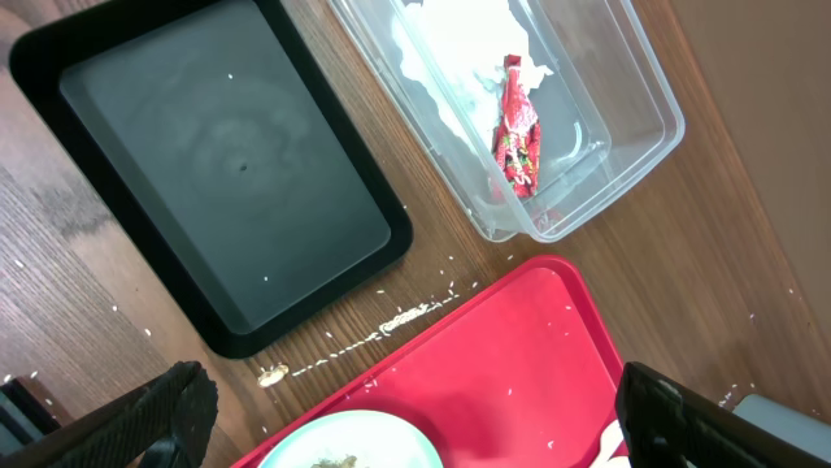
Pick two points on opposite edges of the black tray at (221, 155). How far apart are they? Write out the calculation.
Actual size ≈ 20.1 cm
Edges: (113, 211), (321, 76)
Apparent size = √((321 - 113)² + (211 - 76)²) = 248 px
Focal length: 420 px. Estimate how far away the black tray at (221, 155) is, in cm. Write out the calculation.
Distance from the camera = focal length × actual size / apparent size = 420 × 20.1 / 248 = 34.0 cm
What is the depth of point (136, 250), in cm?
33.5
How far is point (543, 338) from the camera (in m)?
0.445
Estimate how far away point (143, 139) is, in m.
0.336
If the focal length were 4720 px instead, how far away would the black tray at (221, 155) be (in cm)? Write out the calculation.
Distance from the camera = focal length × actual size / apparent size = 4720 × 20.1 / 248 = 382.5 cm
